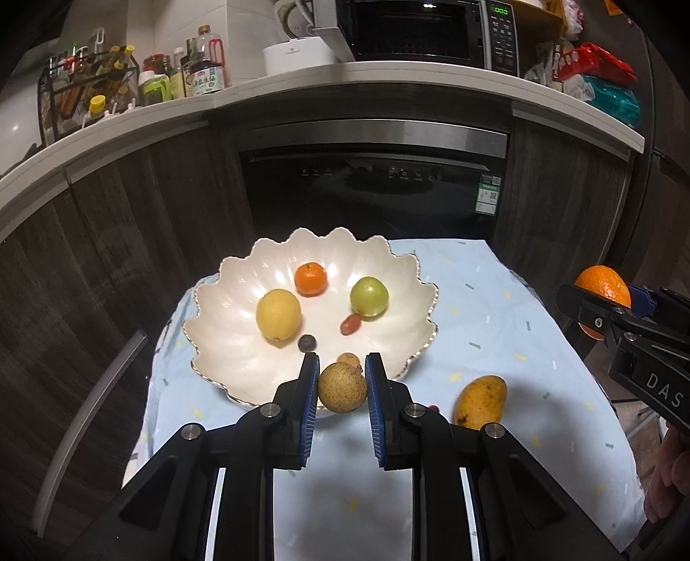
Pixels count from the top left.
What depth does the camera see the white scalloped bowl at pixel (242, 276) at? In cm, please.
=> 34.9 cm
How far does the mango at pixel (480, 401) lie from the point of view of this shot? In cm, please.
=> 20.4 cm
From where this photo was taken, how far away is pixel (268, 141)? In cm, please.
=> 50.5 cm
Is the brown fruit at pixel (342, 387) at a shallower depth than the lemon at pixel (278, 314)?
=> yes
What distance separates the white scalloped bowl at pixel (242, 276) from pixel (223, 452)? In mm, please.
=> 313 mm
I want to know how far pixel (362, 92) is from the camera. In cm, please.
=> 38.9 cm
